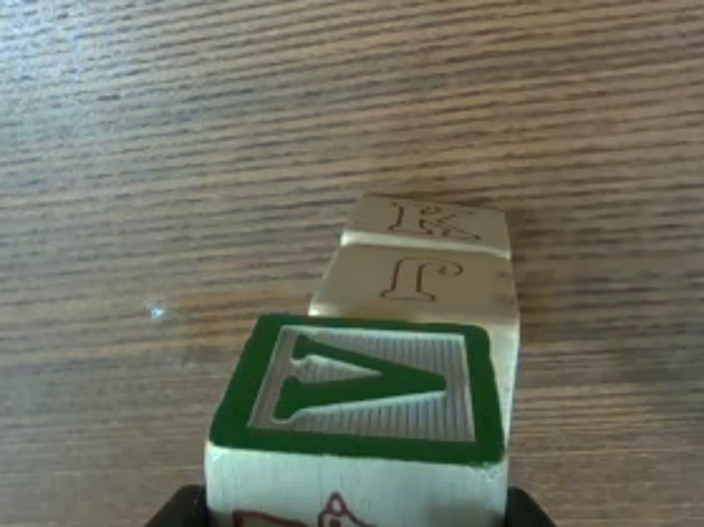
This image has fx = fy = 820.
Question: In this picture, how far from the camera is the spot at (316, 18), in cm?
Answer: 16.4 cm

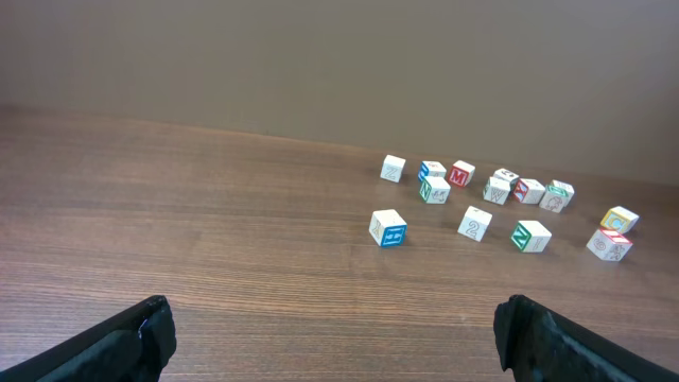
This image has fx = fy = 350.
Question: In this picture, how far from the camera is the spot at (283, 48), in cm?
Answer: 54.1 cm

